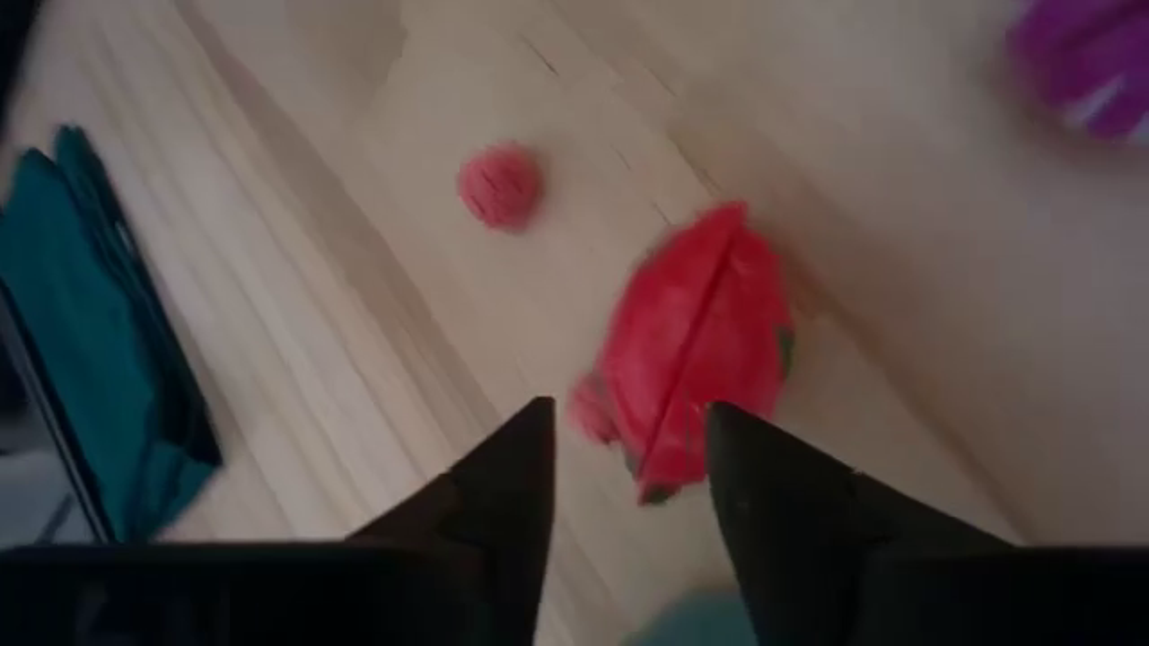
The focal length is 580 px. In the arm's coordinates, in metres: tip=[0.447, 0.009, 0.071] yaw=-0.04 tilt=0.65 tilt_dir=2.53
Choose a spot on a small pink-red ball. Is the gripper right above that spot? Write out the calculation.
Small pink-red ball: at (499, 185)
Spot straight below the gripper: (676, 413)
Error right in the picture ≈ -0.071 m
Error up in the picture ≈ 0.063 m
Picture right, in the arm's axes = (cos(yaw), sin(yaw)) = (cos(-0.04), sin(-0.04)) = (0.999, -0.040)
Picture up, in the arm's axes = (-sin(yaw), cos(yaw)) = (0.040, 0.999)
Move = error right * picture right + error up * picture up = -0.071 * (0.999, -0.040) + 0.063 * (0.040, 0.999) = (-0.068, 0.066) m
Goal = tip + move = (0.447, 0.009) + (-0.068, 0.066) = (0.379, 0.075) m
Length of the move = sqrt((-0.068)^2 + 0.066^2) = 0.095 m
Lined up (within 0.02 m)? 0.095 >= 0.02, so no
